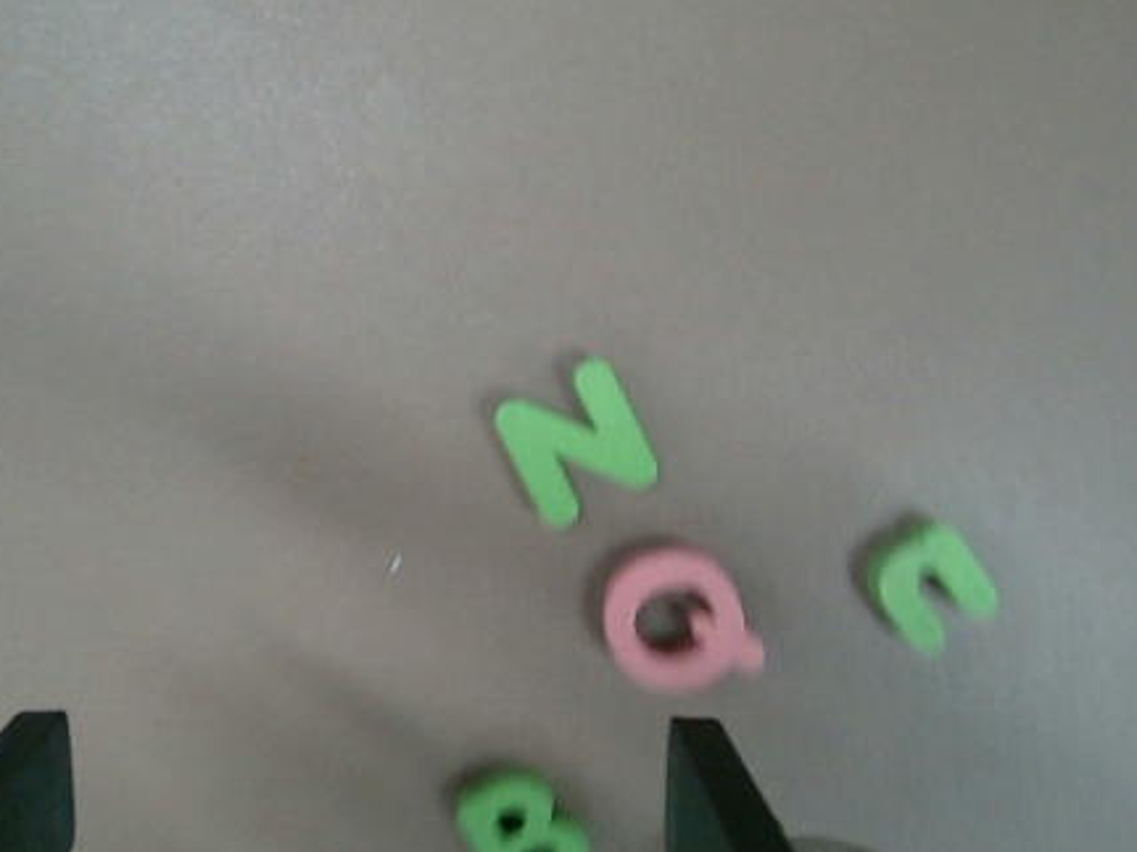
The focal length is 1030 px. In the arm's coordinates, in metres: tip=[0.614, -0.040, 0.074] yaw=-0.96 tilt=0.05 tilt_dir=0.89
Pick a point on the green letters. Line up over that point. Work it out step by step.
Green letters: at (573, 441)
Going straight down, the gripper lands at: (396, 627)
Offset right in the picture ≈ 0.043 m
Offset up in the picture ≈ 0.046 m
Picture right, in the arm's axes = (cos(yaw), sin(yaw)) = (cos(-0.96), sin(-0.96)) = (0.574, -0.819)
Picture up, in the arm's axes = (-sin(yaw), cos(yaw)) = (0.819, 0.574)
Move = offset right · picture right + offset up · picture up = 0.043 · (0.574, -0.819) + 0.046 · (0.819, 0.574) = (0.062, -0.009) m
Goal = tip + move = (0.614, -0.040) + (0.062, -0.009) = (0.676, -0.049) m
Length of the move = √(0.062² + (-0.009)²) = 0.063 m
Lined up to begin with (within 0.02 m)? 0.063 ≥ 0.02, so no
